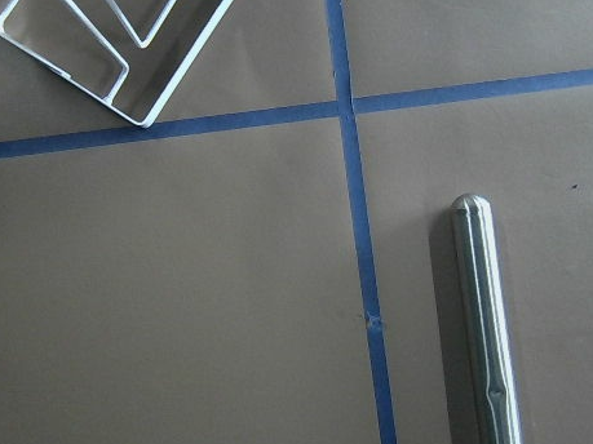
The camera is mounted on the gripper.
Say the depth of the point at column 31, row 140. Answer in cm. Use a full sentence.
The point at column 31, row 140 lies at roughly 36.2 cm from the camera.
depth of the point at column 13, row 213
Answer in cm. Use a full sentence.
The depth of the point at column 13, row 213 is 36.3 cm.
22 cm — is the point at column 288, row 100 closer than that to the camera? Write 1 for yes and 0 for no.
0
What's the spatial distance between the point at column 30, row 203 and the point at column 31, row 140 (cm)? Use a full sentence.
The straight-line distance between the point at column 30, row 203 and the point at column 31, row 140 is 3.8 cm.
